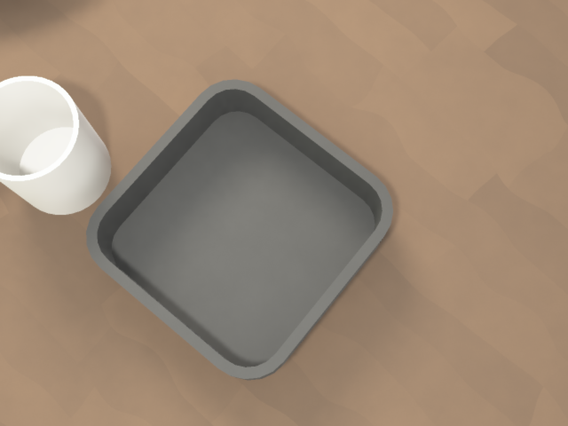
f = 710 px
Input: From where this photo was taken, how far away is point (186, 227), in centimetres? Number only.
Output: 50.4
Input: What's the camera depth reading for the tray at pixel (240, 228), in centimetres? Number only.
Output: 50.3
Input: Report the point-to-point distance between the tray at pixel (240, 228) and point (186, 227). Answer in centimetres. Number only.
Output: 3.8
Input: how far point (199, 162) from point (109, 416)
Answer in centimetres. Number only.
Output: 18.5
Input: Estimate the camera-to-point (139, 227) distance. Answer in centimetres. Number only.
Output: 50.4
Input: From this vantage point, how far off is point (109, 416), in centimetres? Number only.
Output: 47.5
